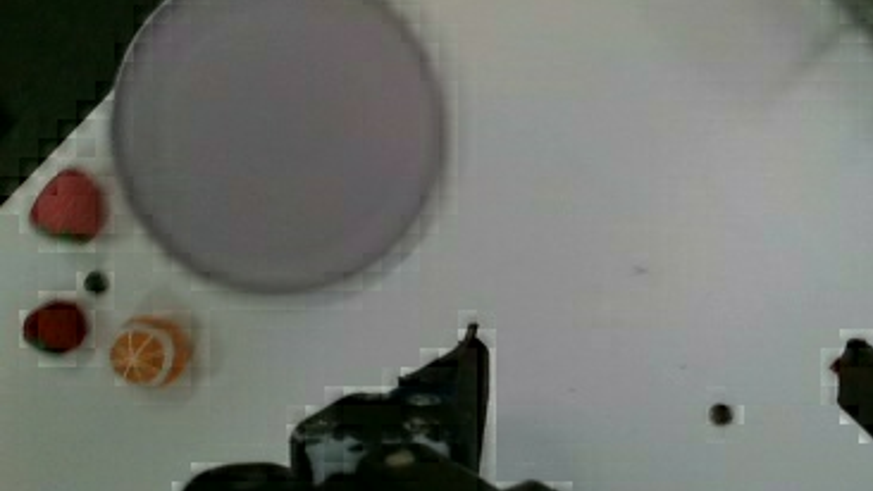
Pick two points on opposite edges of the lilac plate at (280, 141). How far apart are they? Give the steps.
Real size ≈ 23.2 cm
Edge pixels: (113, 128), (442, 128)
Size in pixels = 442 - 113 = 329 px
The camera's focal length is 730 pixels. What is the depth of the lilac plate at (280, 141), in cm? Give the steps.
Distance from the camera = focal length · real size / size in pixels = 730 · 23.2 / 329 = 51.5 cm
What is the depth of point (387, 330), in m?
0.549
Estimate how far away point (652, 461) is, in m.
0.557
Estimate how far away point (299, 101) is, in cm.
52.4
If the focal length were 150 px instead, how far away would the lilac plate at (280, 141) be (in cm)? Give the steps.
Distance from the camera = focal length · real size / size in pixels = 150 · 23.2 / 329 = 10.6 cm
